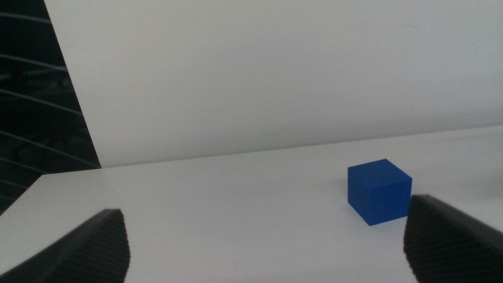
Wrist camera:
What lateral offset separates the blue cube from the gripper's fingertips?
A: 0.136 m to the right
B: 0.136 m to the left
A

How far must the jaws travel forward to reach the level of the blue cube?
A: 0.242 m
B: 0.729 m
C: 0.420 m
A

